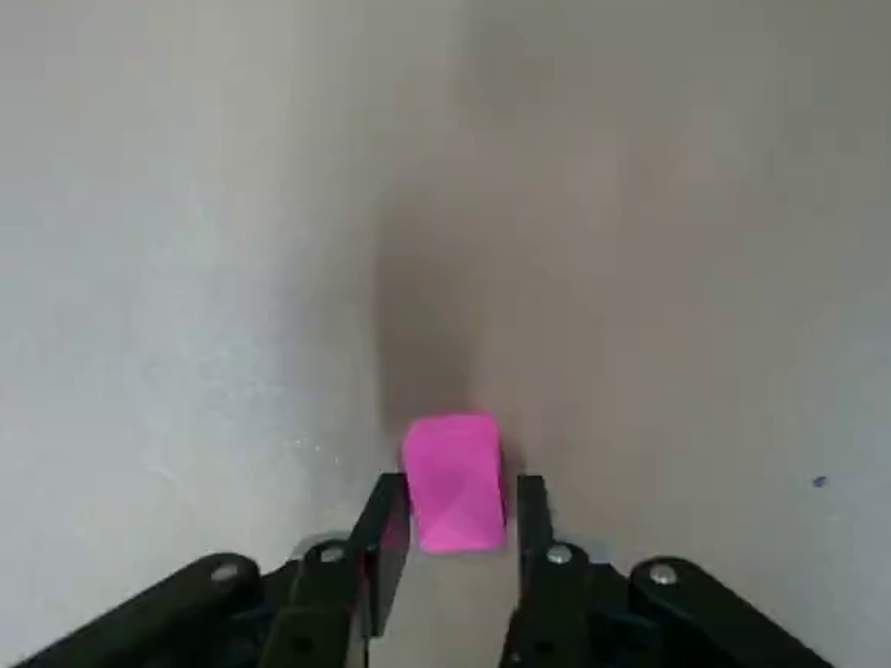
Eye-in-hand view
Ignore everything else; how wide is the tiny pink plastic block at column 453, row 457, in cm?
2.3 cm
